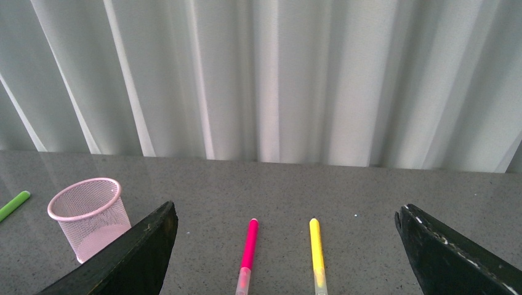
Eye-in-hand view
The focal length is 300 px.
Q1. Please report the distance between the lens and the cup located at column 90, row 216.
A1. 33.9cm

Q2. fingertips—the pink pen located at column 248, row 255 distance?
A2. 33.1cm

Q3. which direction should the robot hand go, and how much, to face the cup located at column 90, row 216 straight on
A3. Left by 21.3cm and down by 17.1cm

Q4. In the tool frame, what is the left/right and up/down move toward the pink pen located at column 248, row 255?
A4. Left by 2.7cm and down by 26.3cm

